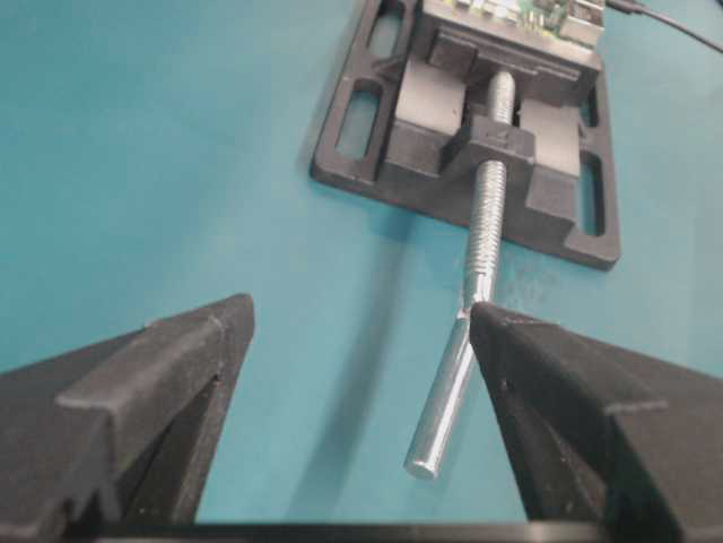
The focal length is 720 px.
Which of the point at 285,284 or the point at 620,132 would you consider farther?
the point at 620,132

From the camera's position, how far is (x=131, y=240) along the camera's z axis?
1.010 ft

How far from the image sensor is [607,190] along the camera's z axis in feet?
1.319

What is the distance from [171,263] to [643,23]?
0.435m

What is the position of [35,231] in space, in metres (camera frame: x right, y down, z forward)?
(-0.130, -0.015, 0.298)

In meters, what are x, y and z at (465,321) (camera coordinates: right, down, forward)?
(0.044, 0.021, 0.273)

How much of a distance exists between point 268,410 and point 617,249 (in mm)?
205

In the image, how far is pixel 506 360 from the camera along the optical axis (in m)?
0.128

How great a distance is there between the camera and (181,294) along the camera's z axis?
11.70 inches

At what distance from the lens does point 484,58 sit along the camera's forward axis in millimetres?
382

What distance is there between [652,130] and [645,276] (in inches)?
5.29

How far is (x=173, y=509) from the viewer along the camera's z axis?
117 mm

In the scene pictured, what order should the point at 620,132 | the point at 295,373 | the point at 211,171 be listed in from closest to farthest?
the point at 295,373 < the point at 211,171 < the point at 620,132

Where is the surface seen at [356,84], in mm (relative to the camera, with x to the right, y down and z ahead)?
(4, -103, 406)

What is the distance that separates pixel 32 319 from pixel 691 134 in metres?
0.416

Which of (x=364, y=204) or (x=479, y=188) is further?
(x=364, y=204)

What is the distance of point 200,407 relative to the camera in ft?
0.422

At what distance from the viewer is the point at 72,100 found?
0.349 m

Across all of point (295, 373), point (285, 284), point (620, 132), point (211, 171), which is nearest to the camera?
point (295, 373)

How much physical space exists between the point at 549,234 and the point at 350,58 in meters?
0.155

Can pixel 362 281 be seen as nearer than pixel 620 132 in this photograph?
Yes

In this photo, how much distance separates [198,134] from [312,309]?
0.113 metres

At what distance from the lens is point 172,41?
1.298 feet
